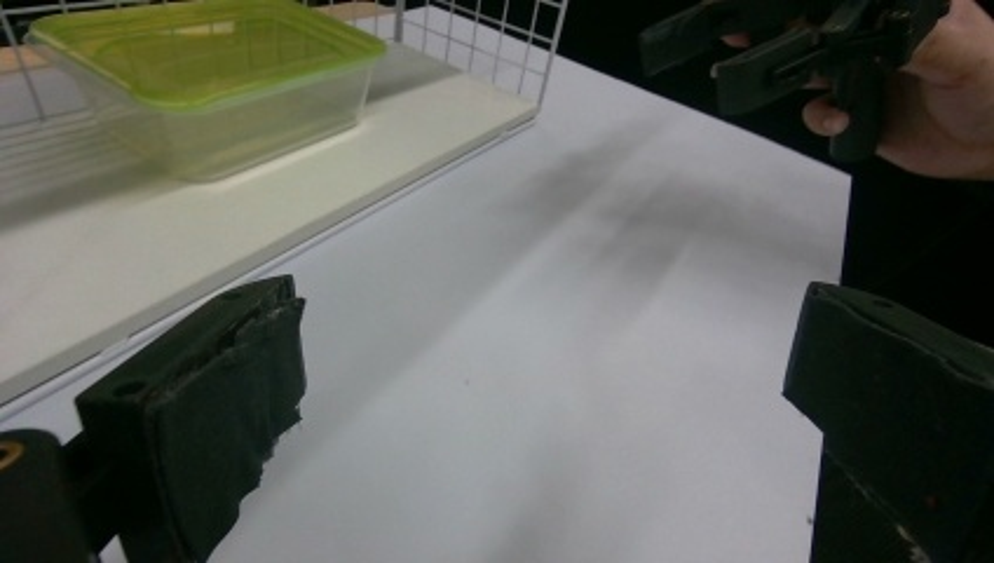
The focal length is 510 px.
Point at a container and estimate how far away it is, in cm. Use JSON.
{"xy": [212, 106], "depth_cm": 22.7}
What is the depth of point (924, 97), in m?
0.263
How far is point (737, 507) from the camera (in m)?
0.197
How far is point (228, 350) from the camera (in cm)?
6.8
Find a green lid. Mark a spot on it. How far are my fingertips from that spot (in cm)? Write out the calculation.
Where the fingertips would meet: pixel (540, 315), depth ≈ 11.4 cm
Green lid: pixel (195, 55), depth ≈ 31.6 cm
Forward = object depth − fingertip depth = 31.6 − 11.4 = 20.2 cm
Right of the fingertips ≈ -19.8 cm
Down from the fingertips ≈ -14.9 cm
Straight-line distance = √(forward² + right² + down²) = √(20.2² + (-19.8)² + (-14.9)²) = 32.0 cm
